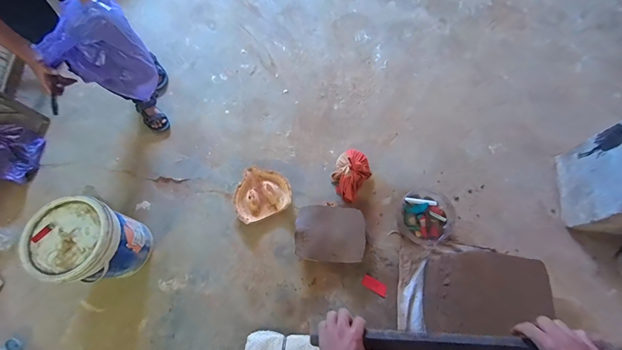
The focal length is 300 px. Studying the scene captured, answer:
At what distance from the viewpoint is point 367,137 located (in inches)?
59.58

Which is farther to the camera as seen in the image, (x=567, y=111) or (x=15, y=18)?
(x=567, y=111)

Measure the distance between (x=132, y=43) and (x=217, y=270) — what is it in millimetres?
944

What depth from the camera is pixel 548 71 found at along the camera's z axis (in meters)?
1.565

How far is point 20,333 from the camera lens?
1208 millimetres

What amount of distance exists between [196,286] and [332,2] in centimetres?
173.3

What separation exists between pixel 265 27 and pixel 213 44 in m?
0.322

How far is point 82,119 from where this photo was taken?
150.3 cm

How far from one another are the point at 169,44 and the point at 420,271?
1781 millimetres

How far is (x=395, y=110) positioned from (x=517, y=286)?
3.115 ft

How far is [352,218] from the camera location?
131.4cm

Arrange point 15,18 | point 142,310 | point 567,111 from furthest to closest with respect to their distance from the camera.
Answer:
point 567,111, point 142,310, point 15,18

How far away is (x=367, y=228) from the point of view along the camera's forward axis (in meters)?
1.378

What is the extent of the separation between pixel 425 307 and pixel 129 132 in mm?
1612

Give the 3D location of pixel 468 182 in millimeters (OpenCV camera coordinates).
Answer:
(742, 34, 1403)

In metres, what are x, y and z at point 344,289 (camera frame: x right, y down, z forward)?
(0.144, 0.500, 1.304)

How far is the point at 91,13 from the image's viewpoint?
0.870 metres

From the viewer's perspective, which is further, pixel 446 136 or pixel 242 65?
pixel 242 65

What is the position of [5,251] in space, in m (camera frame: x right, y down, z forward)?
(-1.368, 0.342, 1.335)

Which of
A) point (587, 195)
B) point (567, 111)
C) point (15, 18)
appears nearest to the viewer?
point (15, 18)

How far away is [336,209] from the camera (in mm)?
1327

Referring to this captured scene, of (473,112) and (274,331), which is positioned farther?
(473,112)

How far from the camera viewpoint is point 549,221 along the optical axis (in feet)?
4.414
